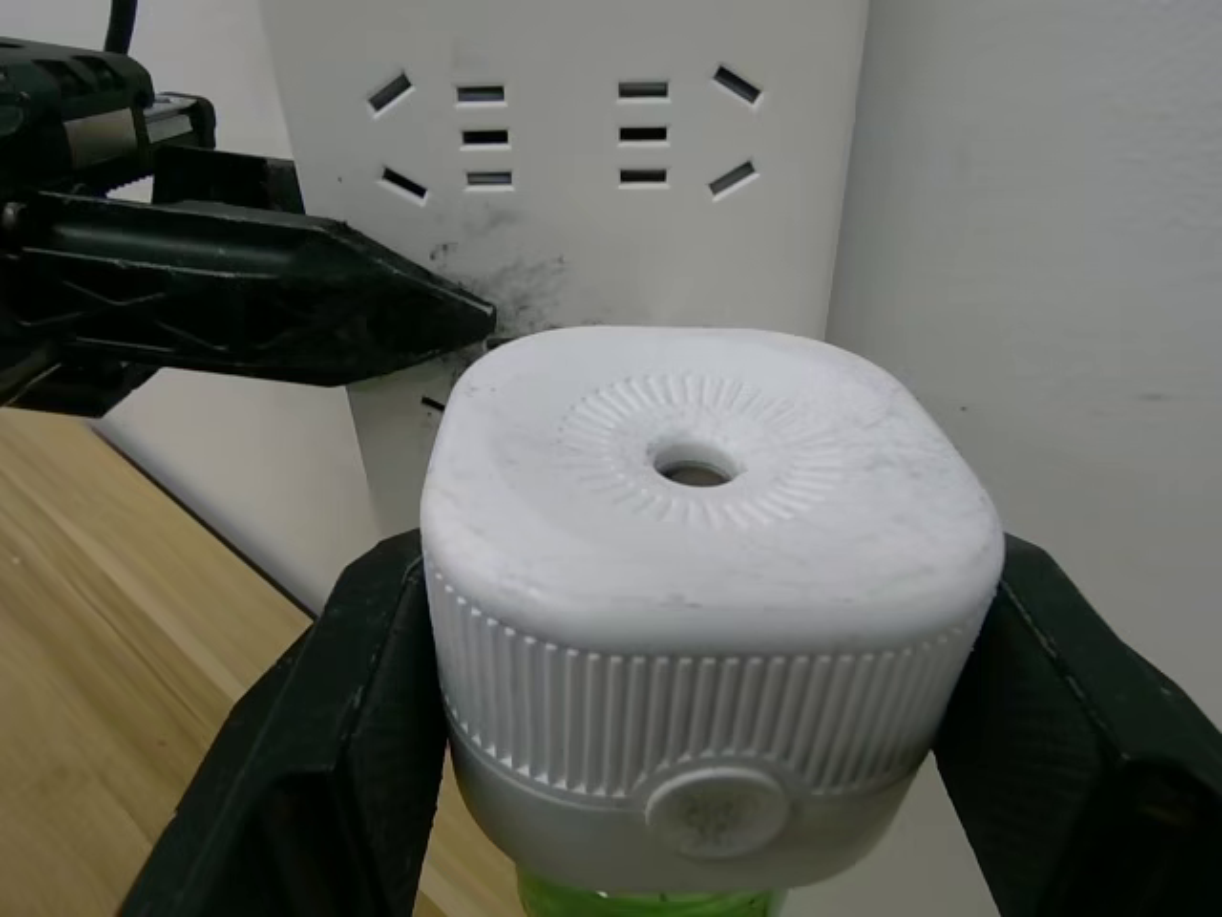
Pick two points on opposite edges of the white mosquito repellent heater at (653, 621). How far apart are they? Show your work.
True size ≈ 5.1 cm
Opposite edges: (430, 621), (984, 621)
Size in pixels = 984 - 430 = 554 px
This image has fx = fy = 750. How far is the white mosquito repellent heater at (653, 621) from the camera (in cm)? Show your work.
Distance = focal length × true size / size in pixels = 750 × 5.1 / 554 = 6.9 cm
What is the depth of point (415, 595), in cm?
7.7
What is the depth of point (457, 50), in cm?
10.5
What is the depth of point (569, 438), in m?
0.08
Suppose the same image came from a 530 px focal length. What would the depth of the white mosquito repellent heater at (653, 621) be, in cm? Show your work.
Distance = focal length × true size / size in pixels = 530 × 5.1 / 554 = 4.9 cm
